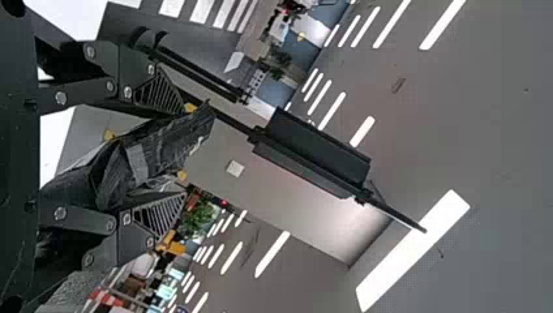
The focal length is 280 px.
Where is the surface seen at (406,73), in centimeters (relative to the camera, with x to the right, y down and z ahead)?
(183.4, -115.7, 399.4)

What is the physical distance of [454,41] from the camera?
10.706ft

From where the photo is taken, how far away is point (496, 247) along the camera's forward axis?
5.431ft

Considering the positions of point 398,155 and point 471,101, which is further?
point 398,155

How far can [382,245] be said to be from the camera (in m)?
2.57

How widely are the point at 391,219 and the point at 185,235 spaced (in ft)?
30.09

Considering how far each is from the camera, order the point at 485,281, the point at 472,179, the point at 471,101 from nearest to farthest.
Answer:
1. the point at 485,281
2. the point at 472,179
3. the point at 471,101

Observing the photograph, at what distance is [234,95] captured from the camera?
232.1 centimetres

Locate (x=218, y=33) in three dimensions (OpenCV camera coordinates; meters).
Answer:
(-0.857, -1.782, 4.112)

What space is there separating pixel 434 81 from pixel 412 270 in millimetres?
2189

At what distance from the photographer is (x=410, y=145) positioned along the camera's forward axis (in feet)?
9.95

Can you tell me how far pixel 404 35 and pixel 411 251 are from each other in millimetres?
3902

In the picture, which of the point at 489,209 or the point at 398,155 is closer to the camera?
the point at 489,209

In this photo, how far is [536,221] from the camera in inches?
60.66

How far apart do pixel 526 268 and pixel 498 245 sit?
0.620ft

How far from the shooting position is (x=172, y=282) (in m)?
10.08

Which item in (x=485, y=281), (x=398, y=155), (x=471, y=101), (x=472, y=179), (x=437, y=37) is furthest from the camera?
(x=437, y=37)

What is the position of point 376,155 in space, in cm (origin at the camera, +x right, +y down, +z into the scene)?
(127.3, 1.1, 362.7)

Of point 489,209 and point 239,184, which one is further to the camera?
point 239,184

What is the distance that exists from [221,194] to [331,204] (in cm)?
101.5

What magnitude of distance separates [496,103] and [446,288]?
149.8 centimetres

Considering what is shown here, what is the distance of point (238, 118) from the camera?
8.232ft

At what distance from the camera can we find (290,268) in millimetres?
4119
